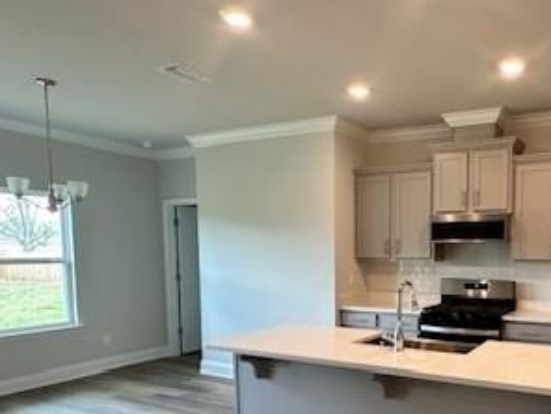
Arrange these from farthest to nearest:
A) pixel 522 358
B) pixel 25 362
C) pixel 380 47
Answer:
pixel 25 362 > pixel 380 47 > pixel 522 358

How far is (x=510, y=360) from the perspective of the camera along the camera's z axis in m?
2.26

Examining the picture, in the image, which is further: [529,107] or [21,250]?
[21,250]

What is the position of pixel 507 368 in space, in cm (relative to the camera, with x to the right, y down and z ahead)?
(111, 77, 211)

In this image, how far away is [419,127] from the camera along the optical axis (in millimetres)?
5043

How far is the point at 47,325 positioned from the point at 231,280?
82.1 inches

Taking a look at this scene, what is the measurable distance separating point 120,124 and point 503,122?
3.86m

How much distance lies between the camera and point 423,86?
3.89 m

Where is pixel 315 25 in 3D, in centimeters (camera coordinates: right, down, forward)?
(27, -100, 305)

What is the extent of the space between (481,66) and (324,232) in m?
2.20

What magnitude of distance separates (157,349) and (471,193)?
478 centimetres

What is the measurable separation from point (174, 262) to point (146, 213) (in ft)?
2.38

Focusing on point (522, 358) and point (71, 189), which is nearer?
point (522, 358)

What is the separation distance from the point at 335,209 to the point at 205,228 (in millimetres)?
1716

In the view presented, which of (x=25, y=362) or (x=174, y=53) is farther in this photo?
(x=25, y=362)

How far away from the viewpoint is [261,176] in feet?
18.1

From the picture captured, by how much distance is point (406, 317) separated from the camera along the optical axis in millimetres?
4407

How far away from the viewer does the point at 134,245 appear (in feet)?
22.9

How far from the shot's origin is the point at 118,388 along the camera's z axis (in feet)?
18.1

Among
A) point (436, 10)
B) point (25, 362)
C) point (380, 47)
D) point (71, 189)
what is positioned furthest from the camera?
point (25, 362)

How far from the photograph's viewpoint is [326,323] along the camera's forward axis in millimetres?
4843

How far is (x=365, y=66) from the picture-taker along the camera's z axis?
11.7 feet

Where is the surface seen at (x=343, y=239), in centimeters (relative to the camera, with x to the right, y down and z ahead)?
(71, 34, 498)
